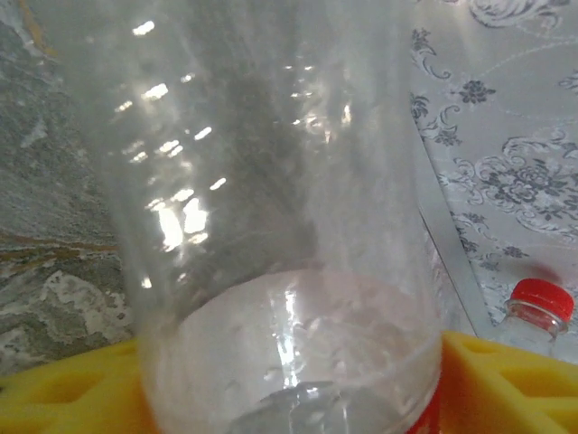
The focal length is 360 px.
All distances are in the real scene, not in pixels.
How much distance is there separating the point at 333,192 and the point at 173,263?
5.9 cm

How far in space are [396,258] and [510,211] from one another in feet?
0.248

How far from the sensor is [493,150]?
0.161 meters

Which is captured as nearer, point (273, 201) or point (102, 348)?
point (102, 348)

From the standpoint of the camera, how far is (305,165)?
110 mm

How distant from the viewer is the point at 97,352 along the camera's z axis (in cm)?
7.7

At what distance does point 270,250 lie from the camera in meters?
0.104

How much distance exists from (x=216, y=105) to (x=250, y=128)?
0.037 ft

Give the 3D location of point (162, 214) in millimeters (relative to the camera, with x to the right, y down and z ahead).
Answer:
(-32, -1, 85)

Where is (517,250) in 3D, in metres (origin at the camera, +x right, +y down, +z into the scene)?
(0.132, 0.019, 0.207)

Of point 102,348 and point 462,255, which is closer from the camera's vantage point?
point 102,348

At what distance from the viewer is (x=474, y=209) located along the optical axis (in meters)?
0.201

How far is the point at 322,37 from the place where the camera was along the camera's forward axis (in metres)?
0.109

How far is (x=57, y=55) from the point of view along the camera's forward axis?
6.8cm

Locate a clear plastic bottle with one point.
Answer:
(272,227)

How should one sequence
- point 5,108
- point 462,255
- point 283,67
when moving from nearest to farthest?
1. point 5,108
2. point 283,67
3. point 462,255

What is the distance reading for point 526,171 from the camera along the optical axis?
159 millimetres

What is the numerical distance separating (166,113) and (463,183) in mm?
162
